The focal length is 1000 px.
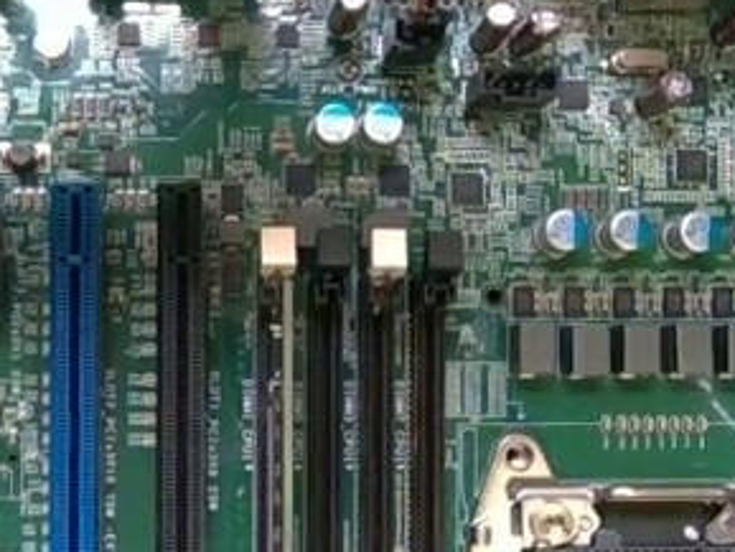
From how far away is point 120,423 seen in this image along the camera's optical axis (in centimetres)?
19.3

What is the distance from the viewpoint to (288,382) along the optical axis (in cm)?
19.2

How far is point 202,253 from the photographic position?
0.197m

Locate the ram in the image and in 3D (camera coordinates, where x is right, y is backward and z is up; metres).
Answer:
(291,525), at (-0.014, -0.187, -0.047)

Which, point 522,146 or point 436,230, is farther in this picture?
point 522,146

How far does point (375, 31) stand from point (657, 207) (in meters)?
0.067

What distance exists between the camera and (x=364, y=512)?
7.79 inches

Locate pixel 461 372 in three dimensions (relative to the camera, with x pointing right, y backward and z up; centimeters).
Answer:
(1.8, -20.5, -2.0)

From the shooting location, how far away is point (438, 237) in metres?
0.189

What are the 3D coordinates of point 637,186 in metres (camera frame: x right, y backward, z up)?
(0.054, -0.216, 0.017)

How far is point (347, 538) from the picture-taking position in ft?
0.645

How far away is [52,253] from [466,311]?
0.272ft

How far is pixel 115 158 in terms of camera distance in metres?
0.199

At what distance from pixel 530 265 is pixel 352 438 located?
5.0 cm

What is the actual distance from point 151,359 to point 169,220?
2.8 cm

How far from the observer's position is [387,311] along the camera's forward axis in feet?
0.653
